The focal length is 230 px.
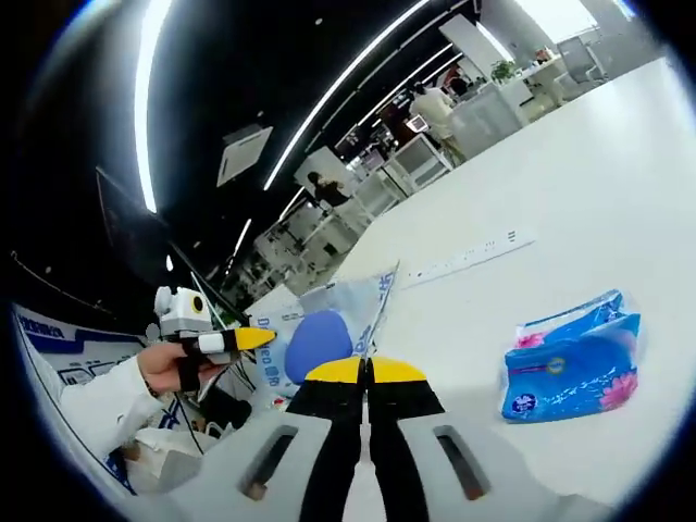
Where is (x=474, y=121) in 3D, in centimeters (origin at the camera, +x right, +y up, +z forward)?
(71.1, 82.9, 113.4)

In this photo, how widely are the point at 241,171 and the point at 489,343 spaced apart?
401.0cm

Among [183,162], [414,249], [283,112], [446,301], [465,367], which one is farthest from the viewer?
[283,112]

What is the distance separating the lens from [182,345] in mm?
202

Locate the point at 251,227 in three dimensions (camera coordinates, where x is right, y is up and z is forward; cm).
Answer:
(-264.9, 62.8, 511.4)

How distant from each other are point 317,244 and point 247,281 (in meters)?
1.953

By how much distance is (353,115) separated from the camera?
5.041m

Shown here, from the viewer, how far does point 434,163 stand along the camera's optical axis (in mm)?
2215

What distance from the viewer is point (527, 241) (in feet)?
0.898

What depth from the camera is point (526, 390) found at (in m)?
0.133

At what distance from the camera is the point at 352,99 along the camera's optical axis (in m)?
4.863

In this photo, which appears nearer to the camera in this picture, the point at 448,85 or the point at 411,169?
the point at 411,169

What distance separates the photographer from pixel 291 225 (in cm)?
525.3

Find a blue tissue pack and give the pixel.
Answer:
[571,359]

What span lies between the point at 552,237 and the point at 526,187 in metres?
0.181

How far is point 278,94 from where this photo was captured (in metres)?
2.587

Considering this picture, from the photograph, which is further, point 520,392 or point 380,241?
point 380,241

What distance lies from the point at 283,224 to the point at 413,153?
388.3cm
